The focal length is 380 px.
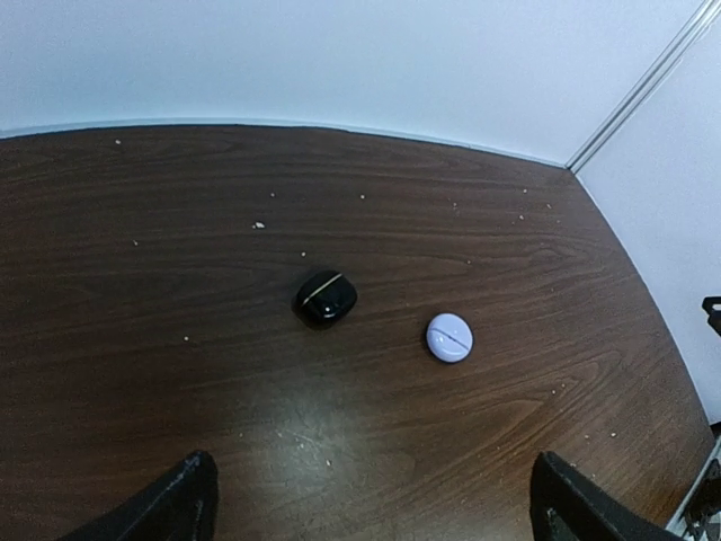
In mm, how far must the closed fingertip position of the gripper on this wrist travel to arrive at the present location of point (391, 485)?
223

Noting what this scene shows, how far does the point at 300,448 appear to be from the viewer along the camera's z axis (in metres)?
0.275

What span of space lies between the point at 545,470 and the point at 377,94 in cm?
53.8

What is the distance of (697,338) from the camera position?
1.936 ft

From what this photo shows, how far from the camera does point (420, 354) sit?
0.363m

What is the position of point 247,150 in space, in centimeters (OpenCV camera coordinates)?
(-15.0, -16.1, 42.7)

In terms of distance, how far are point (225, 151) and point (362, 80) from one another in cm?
21.7

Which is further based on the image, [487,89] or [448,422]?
[487,89]

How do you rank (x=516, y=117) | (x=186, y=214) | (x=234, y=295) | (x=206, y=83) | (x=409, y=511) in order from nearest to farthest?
(x=409, y=511), (x=234, y=295), (x=186, y=214), (x=206, y=83), (x=516, y=117)

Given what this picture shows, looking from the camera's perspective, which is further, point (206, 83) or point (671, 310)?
point (671, 310)

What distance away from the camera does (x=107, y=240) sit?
299 mm

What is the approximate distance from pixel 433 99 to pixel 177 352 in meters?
0.511

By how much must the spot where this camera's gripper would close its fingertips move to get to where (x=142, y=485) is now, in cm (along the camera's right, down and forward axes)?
(-16.5, 9.3, 11.9)

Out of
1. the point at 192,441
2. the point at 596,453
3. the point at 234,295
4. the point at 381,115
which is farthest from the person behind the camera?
the point at 381,115

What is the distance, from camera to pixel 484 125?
63.5 cm

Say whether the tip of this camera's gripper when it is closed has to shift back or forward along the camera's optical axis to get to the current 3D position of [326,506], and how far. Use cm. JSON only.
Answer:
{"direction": "forward", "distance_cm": 16.3}

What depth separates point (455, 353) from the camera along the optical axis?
0.359m

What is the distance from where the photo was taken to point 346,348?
0.338 meters

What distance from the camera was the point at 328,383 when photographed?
1.029 feet

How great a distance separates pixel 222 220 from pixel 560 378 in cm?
42.8

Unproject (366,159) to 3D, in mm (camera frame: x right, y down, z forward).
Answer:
(-5, -167, 498)

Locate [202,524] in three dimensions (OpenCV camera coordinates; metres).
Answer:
(-0.045, 0.065, 0.080)

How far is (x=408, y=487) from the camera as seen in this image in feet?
0.941

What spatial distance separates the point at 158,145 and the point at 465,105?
477 millimetres

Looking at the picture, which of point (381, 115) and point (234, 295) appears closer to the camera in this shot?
point (234, 295)

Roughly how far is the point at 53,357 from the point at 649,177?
1.021 m

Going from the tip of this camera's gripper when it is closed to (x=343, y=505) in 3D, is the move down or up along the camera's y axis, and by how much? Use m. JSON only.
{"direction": "down", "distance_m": 0.121}
